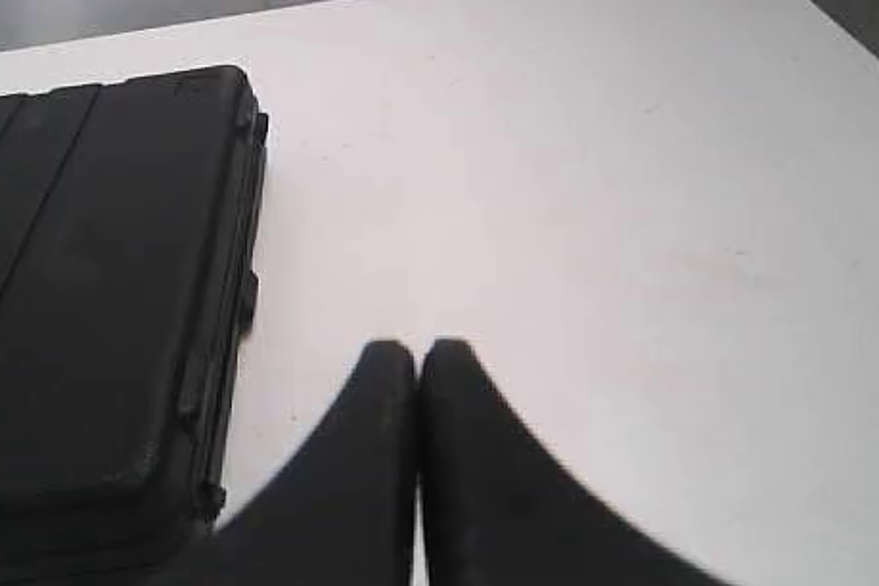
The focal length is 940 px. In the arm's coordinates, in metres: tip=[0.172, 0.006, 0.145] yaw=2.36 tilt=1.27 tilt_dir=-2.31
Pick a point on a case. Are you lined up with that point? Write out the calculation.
Case: pixel (2, 318)
Spot straight below the gripper: below the image
Offset right in the image ≈ -0.151 m
Offset up in the image ≈ 0.161 m
Image right, in the arm's axes = (cos(yaw), sin(yaw)) = (cos(2.36), sin(2.36)) = (-0.710, 0.704)
Image up, in the arm's axes = (-sin(yaw), cos(yaw)) = (-0.704, -0.710)
Move = offset right × image right + offset up × image up = -0.151 × (-0.710, 0.704) + 0.161 × (-0.704, -0.710) = (-0.006, -0.221) m
New position = tip + move = (0.172, 0.006) + (-0.006, -0.221) = (0.166, -0.215) m
Length of the move = √((-0.006)² + (-0.221)²) = 0.221 m
Lined up (within 0.02 m)? 0.221 ≥ 0.02, so no
